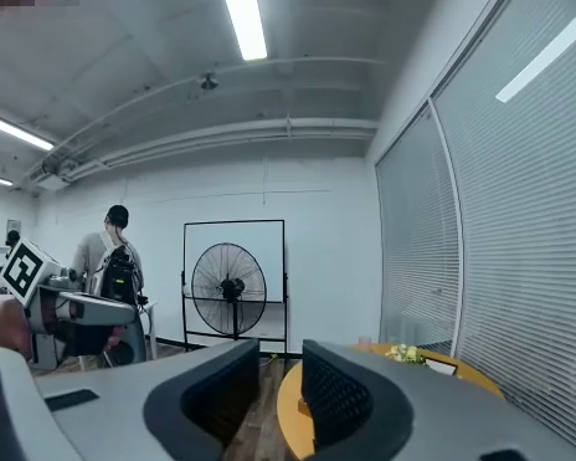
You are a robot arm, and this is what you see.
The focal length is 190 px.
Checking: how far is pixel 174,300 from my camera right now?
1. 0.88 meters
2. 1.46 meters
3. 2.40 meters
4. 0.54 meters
3

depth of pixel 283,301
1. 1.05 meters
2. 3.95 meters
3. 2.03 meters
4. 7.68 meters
3

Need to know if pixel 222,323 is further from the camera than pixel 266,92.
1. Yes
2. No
2

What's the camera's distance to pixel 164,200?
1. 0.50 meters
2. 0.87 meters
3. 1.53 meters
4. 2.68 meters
4

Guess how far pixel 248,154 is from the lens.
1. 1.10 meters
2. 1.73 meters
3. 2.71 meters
3

